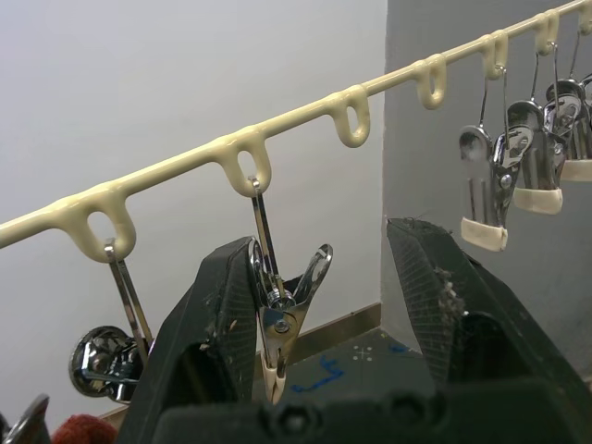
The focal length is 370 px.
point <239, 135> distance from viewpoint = 9 cm
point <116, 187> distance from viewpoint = 9 cm
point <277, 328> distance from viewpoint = 11 cm
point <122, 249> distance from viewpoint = 8 cm
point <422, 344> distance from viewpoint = 8 cm
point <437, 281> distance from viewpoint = 7 cm
